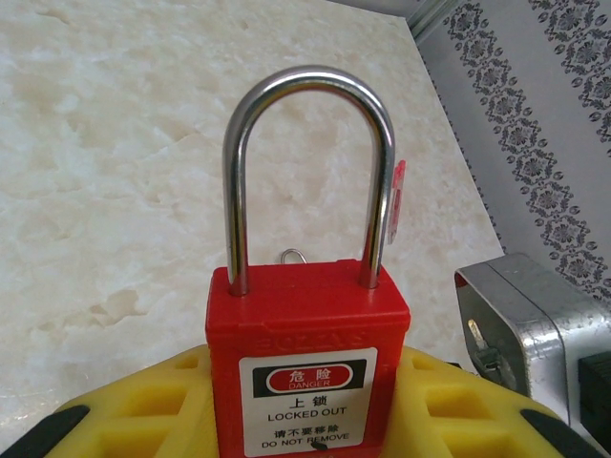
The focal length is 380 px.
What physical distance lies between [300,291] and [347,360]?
0.016 m

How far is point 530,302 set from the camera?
97 mm

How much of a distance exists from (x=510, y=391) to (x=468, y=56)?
76.7 centimetres

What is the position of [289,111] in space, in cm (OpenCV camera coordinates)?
(-1.2, -16.1, 49.8)

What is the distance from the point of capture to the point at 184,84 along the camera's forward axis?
1.421 ft

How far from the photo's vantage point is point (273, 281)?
77 mm

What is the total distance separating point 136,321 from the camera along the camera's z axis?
329mm

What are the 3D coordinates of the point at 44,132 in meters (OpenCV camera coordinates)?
(-0.235, -0.092, 0.342)

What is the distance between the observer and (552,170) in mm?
604

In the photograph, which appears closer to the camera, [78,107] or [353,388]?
[353,388]

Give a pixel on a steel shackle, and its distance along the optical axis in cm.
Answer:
(307, 86), 5.7 cm

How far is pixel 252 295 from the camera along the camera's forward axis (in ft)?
0.237

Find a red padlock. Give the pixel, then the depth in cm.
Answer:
[307, 353], 7.0 cm

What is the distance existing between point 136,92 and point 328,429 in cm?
41.4

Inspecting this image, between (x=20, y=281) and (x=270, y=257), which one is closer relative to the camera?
(x=20, y=281)

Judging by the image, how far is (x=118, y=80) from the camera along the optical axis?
0.395 meters

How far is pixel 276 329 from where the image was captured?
6.7cm

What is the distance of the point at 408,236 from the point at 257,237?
0.755 feet

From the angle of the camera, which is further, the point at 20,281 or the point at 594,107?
the point at 594,107
